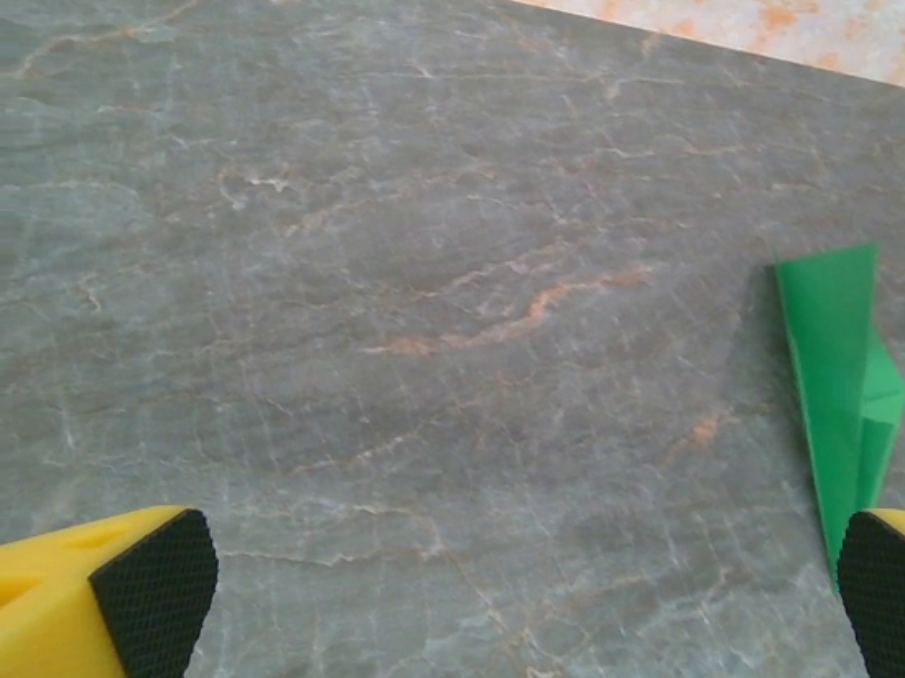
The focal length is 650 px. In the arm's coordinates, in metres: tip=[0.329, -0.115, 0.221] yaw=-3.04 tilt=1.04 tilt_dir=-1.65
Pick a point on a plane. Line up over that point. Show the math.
Plane: pixel (843, 372)
Going straight down, the gripper lands at: (393, 645)
Error right in the image ≈ 0.221 m
Error up in the image ≈ 0.129 m
Image right, in the arm's axes = (cos(yaw), sin(yaw)) = (cos(-3.04), sin(-3.04)) = (-0.995, -0.101)
Image up, in the arm's axes = (-sin(yaw), cos(yaw)) = (0.101, -0.995)
Move = error right × image right + error up × image up = 0.221 × (-0.995, -0.101) + 0.129 × (0.101, -0.995) = (-0.207, -0.151) m
New position = tip + move = (0.329, -0.115) + (-0.207, -0.151) = (0.122, -0.266) m
Length of the move = √((-0.207)² + (-0.151)²) = 0.256 m
Lined up before the move (within 0.02 m)? 0.256 ≥ 0.02, so no
